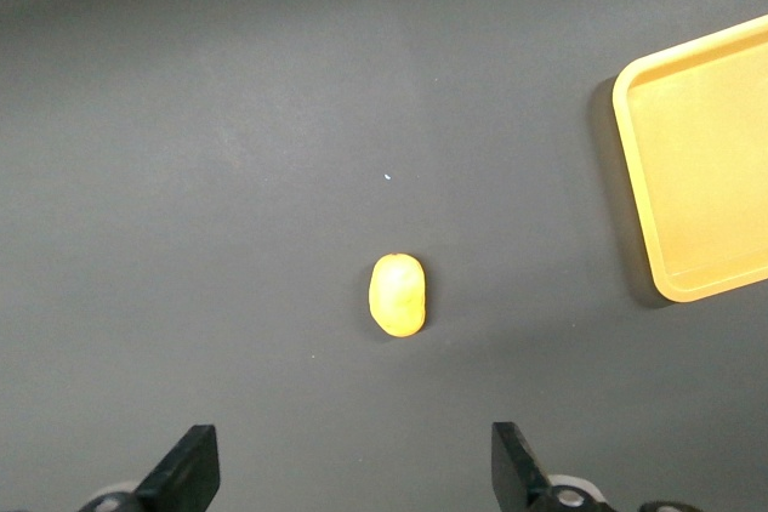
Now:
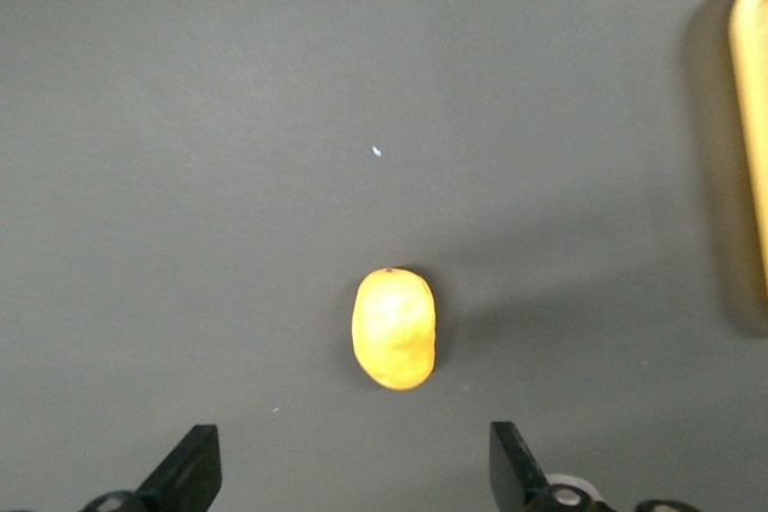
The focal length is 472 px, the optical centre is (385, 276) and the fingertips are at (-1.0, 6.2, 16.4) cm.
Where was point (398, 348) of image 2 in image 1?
[400, 305]
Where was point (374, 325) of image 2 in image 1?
[384, 289]
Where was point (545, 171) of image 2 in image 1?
[500, 193]
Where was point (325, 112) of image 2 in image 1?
[354, 151]
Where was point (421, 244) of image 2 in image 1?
[417, 239]
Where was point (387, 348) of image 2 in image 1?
[393, 305]
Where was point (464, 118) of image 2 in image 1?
[445, 156]
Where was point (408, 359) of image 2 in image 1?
[407, 313]
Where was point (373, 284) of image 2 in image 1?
[384, 262]
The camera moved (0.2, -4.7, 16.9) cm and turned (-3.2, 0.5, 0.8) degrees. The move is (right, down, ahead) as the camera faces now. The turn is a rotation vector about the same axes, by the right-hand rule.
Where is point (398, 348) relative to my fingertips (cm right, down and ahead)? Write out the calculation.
In image 1: (400, 305)
Lens distortion: small
With the camera's turn undone = (400, 305) rotated by (3.2, -0.5, -0.8) degrees = (396, 278)
Disparity in y = 278 - 348 = -70 px
Pixels from centre = 278 - 276 = 2 px
Depth = (focal length * move down - pixels from centre * move ahead) / disparity = (472 * (-4.7) - 2 * 16.9) / (-70) = (-2218.4 - 33.8) / (-70) = -2252.2 / (-70) = 32.2 cm
Right of the camera = (x - centre x) * depth / focal length = (398 - 385) * 32.2 / 472 = 0.9 cm
Down from the camera = (y - centre y) * depth / focal length = (348 - 276) * 32.2 / 472 = 4.9 cm
Offset = (right, down, depth) - fingertips = (0.9, 4.9, 32.2) - (-1.0, 6.2, 16.4) = (1.9, -1.3, 15.8) cm
Between the fingers? no
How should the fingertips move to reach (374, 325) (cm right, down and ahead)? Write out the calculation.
In image 1: (384, 289)
Lens distortion: small
With the camera's turn undone = (384, 289) rotated by (3.2, -0.5, -0.8) degrees = (380, 263)
Disparity in y = 263 - 325 = -62 px
Pixels from centre = 263 - 276 = -13 px
Depth = (focal length * move down - pixels from centre * move ahead) / disparity = (472 * (-4.7) - (-13) * 16.9) / (-62) = (-2218.4 - (-219.7)) / (-62) = -1998.7 / (-62) = 32.2 cm
Right of the camera = (x - centre x) * depth / focal length = (374 - 385) * 32.2 / 472 = -0.8 cm
Down from the camera = (y - centre y) * depth / focal length = (325 - 276) * 32.2 / 472 = 3.3 cm
Offset = (right, down, depth) - fingertips = (-0.8, 3.3, 32.2) - (-1.0, 6.2, 16.4) = (0.2, -2.9, 15.8) cm
Between the fingers? no
